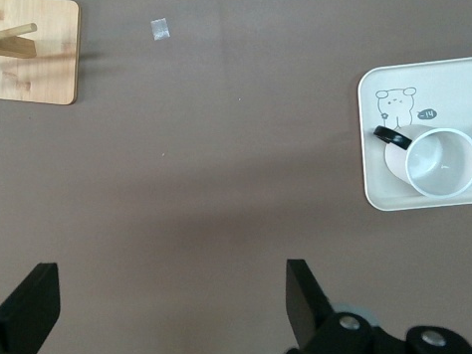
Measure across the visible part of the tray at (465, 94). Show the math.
Physical size: about 21.9 cm
Edges: (434, 62), (447, 205)
Size in pixels = sqrt((447 - 434)^2 + (205 - 62)^2) = 144 px
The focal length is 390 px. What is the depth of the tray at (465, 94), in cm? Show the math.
Distance = focal length * physical size / size in pixels = 390 * 21.9 / 144 = 59.3 cm
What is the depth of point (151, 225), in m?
0.619
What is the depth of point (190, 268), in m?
0.622
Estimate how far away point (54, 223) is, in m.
0.629
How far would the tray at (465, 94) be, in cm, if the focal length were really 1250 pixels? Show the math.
Distance = focal length * physical size / size in pixels = 1250 * 21.9 / 144 = 190.1 cm
